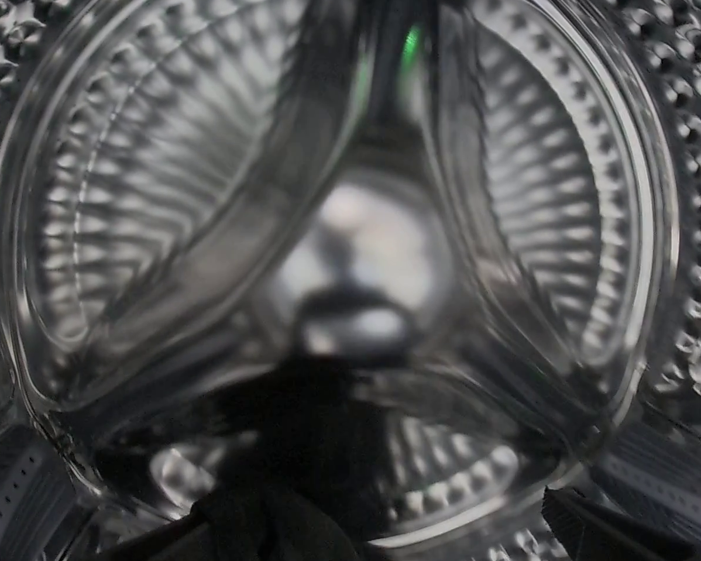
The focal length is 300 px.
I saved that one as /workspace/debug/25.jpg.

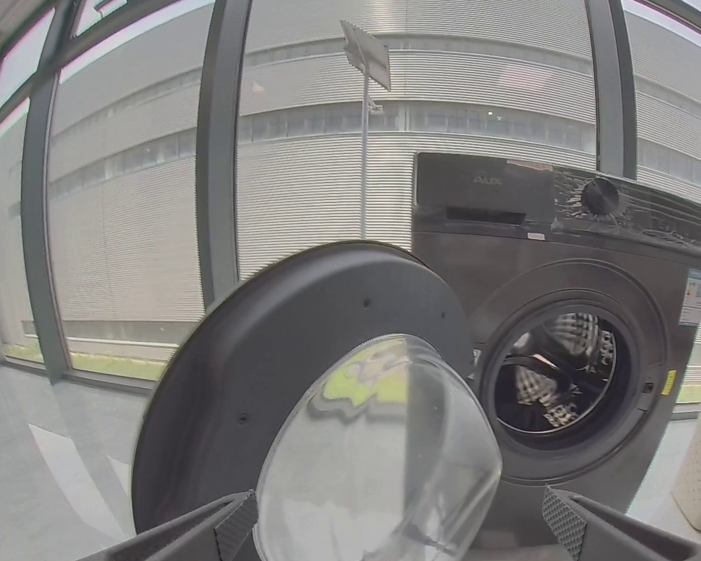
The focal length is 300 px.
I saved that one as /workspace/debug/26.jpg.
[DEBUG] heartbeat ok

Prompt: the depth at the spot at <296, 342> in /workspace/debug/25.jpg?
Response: 152 millimetres

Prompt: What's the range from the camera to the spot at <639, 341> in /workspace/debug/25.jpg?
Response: 184 millimetres

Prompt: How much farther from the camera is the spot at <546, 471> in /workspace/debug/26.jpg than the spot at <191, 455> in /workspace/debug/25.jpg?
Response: 289 millimetres

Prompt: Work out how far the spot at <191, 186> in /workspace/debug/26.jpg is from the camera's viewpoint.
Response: 1235 millimetres

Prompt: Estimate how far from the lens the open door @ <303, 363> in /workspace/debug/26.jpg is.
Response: 212 millimetres

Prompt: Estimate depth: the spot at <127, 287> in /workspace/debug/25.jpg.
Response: 148 millimetres

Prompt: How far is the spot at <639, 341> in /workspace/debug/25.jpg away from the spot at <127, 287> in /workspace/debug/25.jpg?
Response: 367 millimetres

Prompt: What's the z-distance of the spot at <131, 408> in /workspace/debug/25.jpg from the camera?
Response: 157 millimetres

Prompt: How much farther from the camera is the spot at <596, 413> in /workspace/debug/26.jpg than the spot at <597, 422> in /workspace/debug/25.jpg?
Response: 278 millimetres

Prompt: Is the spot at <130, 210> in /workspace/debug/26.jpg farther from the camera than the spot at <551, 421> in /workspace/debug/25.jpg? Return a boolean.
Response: true

